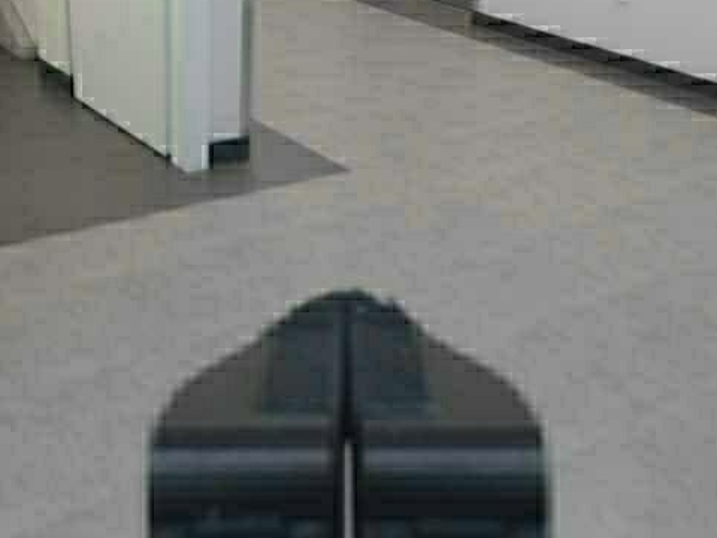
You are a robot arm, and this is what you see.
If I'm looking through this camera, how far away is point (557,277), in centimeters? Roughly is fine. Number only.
277
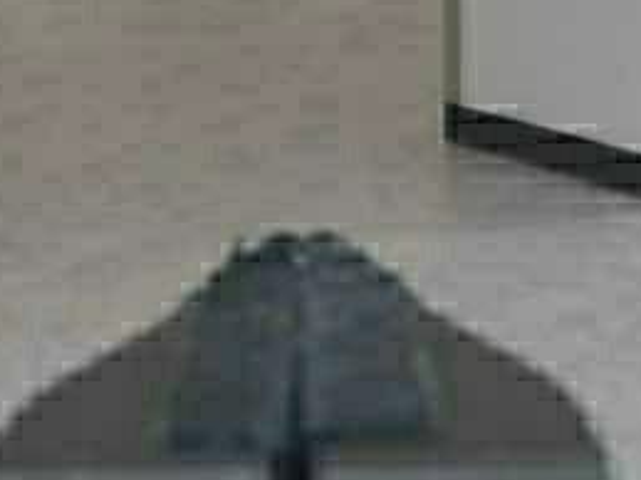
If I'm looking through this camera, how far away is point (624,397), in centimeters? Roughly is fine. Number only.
242
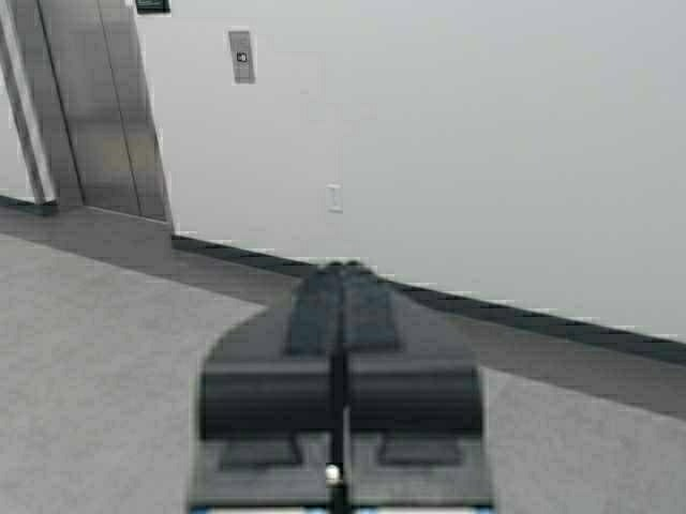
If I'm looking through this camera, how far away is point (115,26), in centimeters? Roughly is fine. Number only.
350
